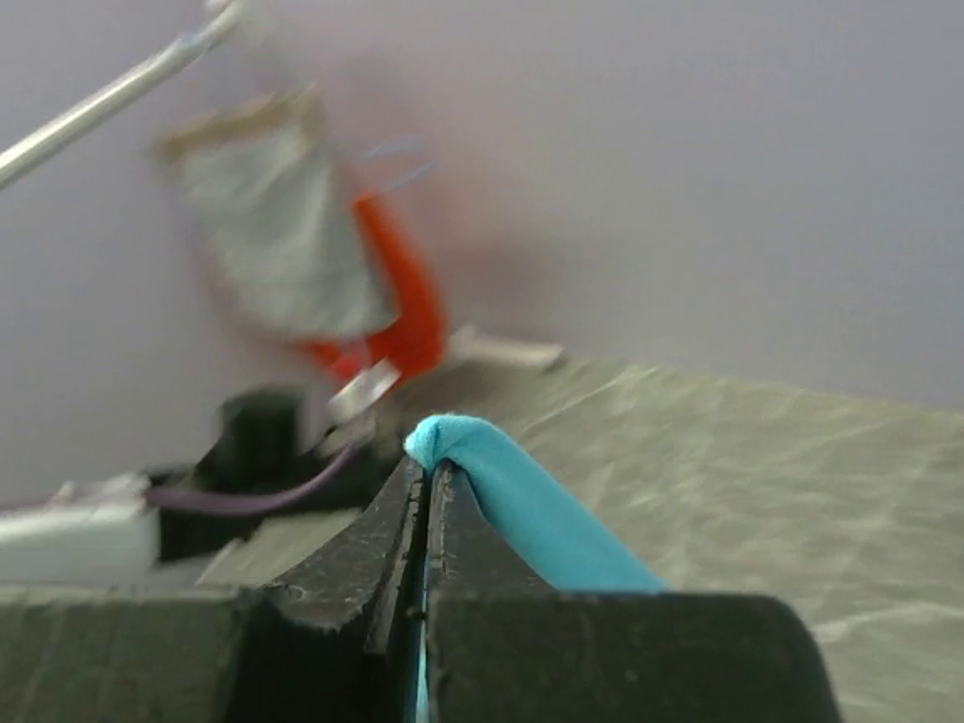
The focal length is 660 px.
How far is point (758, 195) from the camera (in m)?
0.63
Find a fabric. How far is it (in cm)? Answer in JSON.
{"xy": [299, 279], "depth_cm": 81.6}
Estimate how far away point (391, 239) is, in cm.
74.8
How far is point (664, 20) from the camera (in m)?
0.56
